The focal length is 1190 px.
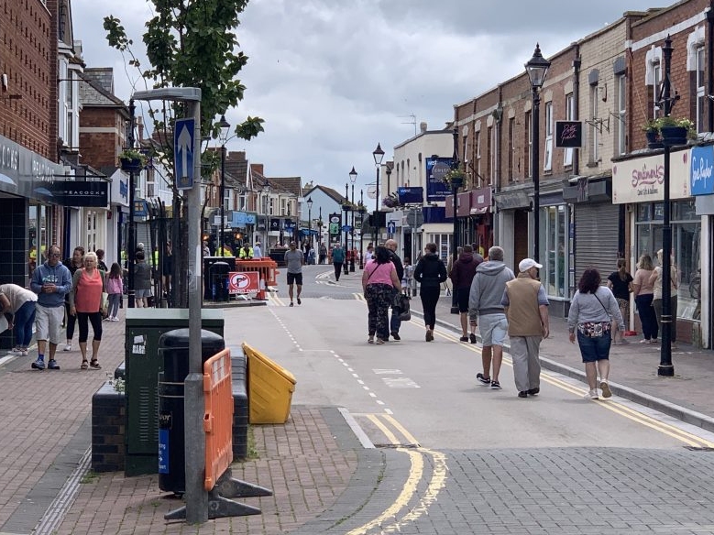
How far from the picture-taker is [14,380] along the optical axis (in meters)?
16.9

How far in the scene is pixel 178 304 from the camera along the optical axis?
50.8ft

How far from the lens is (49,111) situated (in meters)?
28.3

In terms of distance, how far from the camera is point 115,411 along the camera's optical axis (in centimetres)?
1012

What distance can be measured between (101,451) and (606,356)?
7.71m

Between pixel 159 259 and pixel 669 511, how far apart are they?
61.1 feet

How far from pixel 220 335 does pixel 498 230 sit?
106 feet

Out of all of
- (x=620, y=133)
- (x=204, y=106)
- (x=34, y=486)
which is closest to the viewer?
(x=34, y=486)

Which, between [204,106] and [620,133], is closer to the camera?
[204,106]

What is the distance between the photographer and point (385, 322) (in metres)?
23.8

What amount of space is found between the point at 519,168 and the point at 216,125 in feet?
77.3

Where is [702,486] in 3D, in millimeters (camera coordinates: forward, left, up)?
(9493, -2747, -1745)

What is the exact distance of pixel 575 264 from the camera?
32436 millimetres

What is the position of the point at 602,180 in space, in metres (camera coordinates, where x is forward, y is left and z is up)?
(29.25, -6.03, 2.13)

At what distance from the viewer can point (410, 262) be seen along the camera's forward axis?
55153mm

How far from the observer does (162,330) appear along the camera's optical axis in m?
9.87

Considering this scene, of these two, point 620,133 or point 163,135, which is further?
point 620,133

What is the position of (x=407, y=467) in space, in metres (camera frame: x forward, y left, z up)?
(10.24, -0.43, -1.73)

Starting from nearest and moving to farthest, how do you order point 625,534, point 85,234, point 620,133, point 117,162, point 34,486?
point 625,534 < point 34,486 < point 620,133 < point 85,234 < point 117,162

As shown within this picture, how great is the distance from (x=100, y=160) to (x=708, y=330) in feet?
114

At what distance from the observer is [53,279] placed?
18442 mm

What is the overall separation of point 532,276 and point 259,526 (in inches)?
350
